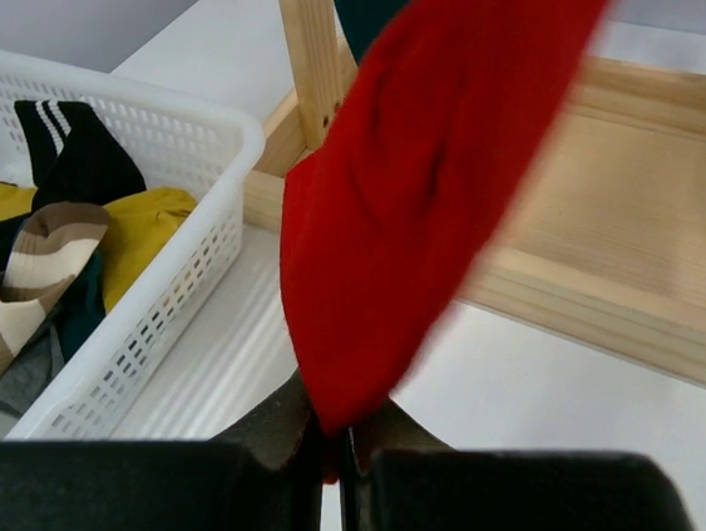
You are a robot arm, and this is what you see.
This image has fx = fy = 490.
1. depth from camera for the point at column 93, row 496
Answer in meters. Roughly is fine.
Around 0.03 m.
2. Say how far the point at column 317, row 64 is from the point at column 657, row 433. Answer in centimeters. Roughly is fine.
About 34 cm, straight-line.
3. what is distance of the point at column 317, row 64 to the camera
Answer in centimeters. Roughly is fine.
38 cm.
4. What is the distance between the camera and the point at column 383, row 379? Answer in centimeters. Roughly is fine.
Somewhere near 9 cm.
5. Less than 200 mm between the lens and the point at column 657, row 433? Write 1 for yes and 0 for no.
0
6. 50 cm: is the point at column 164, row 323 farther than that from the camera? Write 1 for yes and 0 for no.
0
